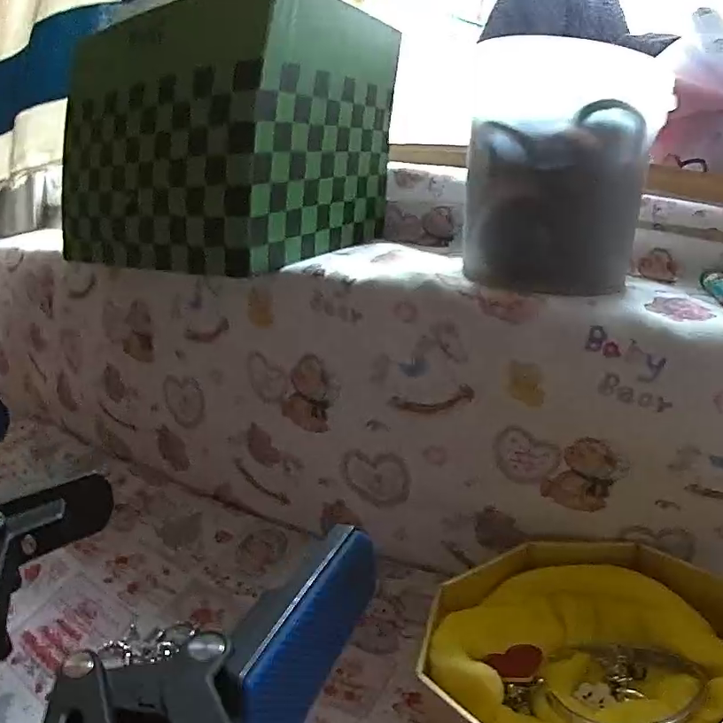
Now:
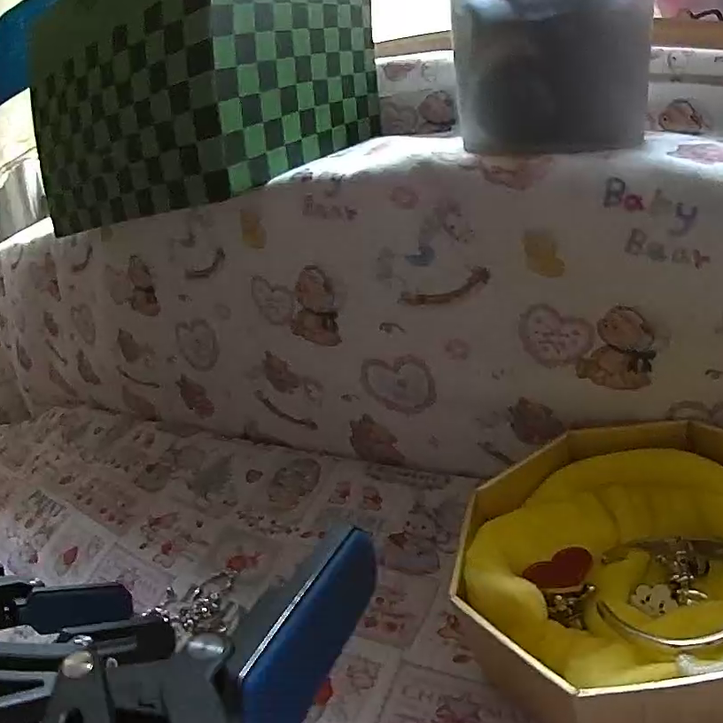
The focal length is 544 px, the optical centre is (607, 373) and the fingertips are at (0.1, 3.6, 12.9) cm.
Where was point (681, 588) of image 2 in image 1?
[620, 687]
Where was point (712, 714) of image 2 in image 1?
out of view
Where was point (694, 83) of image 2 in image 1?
[673, 233]
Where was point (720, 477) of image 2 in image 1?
[661, 594]
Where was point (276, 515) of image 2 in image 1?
[243, 577]
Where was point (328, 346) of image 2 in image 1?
[314, 432]
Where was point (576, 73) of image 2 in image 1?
[574, 223]
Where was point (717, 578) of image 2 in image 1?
[653, 681]
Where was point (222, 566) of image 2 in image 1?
[186, 616]
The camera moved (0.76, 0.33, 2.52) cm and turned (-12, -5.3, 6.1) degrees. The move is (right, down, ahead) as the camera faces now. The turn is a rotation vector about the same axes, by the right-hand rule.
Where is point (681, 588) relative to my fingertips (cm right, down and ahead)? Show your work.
Match in image 1: (620, 687)
Lens distortion: too large to triangulate
Estimated depth ~ 16.8 cm
Right of the camera ~ 2.4 cm
Down from the camera ~ 7.1 cm
From the fingertips = (right, down, depth) - fingertips = (2.4, 7.1, 16.8) - (0.1, 3.6, 12.9) = (2.3, 3.5, 3.9) cm
Is that point where the fingertips would close? no
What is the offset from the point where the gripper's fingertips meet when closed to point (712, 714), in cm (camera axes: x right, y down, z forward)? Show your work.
Match in image 1: out of view, so can't triangulate
Estimated depth ~ 11.8 cm
Right of the camera ~ 2.7 cm
Down from the camera ~ 8.8 cm
From the fingertips = (right, down, depth) - fingertips = (2.7, 8.8, 11.8) - (0.1, 3.6, 12.9) = (2.6, 5.2, -1.1) cm
Is that point where the fingertips would close? no
